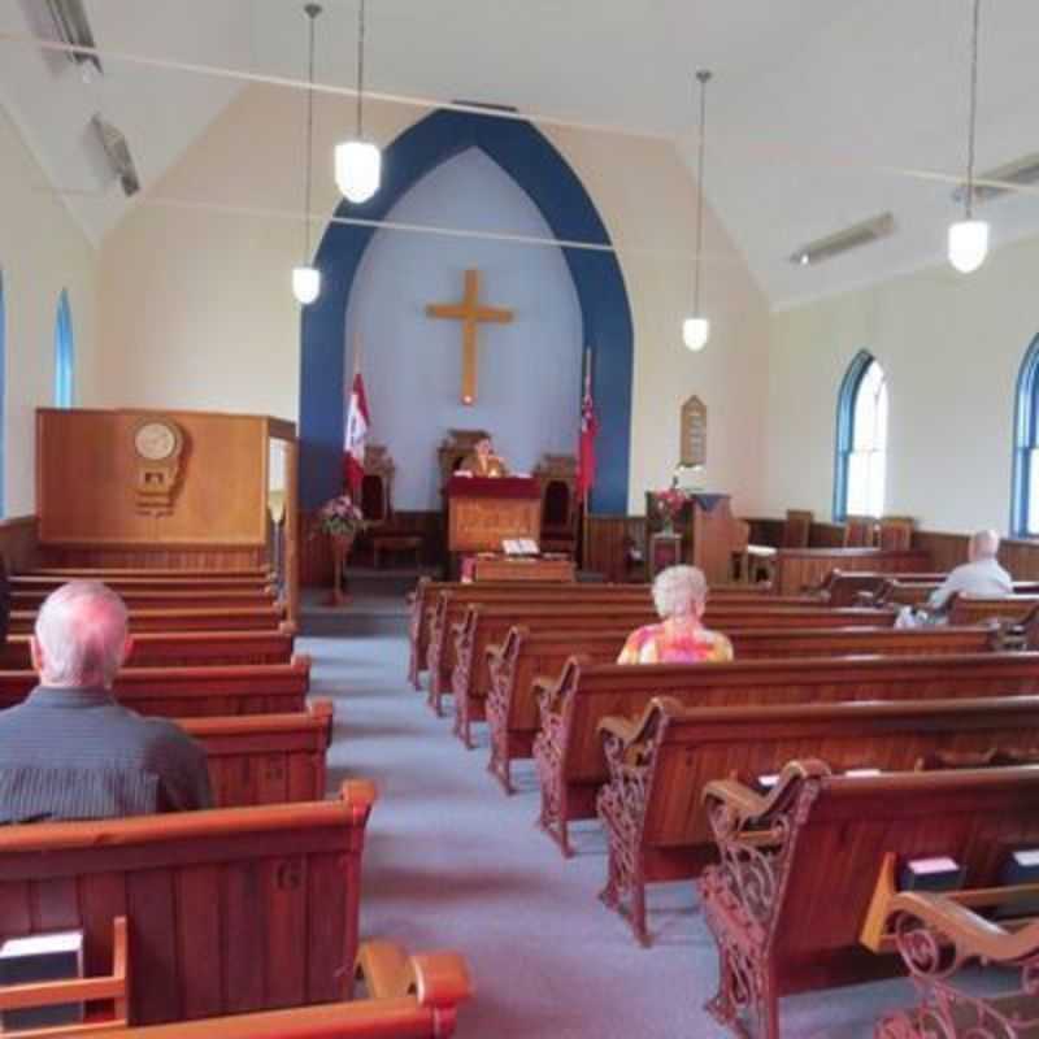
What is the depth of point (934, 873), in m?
2.037
